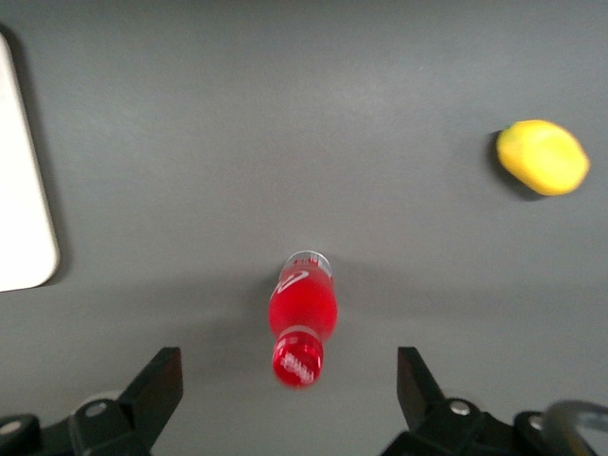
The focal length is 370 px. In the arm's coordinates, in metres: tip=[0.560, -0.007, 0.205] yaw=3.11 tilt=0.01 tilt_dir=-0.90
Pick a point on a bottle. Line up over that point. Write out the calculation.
Bottle: pixel (302, 309)
Spot straight below the gripper: (295, 294)
Gap right in the image ≈ 0.005 m
Gap up in the image ≈ -0.006 m
Image right, in the arm's axes = (cos(yaw), sin(yaw)) = (cos(3.11), sin(3.11)) = (-1.000, 0.032)
Image up, in the arm's axes = (-sin(yaw), cos(yaw)) = (-0.032, -1.000)
Move = gap right × image right + gap up × image up = 0.005 × (-1.000, 0.032) + (-0.006) × (-0.032, -1.000) = (-0.005, 0.006) m
Goal = tip + move = (0.560, -0.007) + (-0.005, 0.006) = (0.555, -0.001) m
Distance to move = √((-0.005)² + 0.006²) = 0.008 m
Lined up already (within 0.02 m)? 0.008 < 0.02, so yes
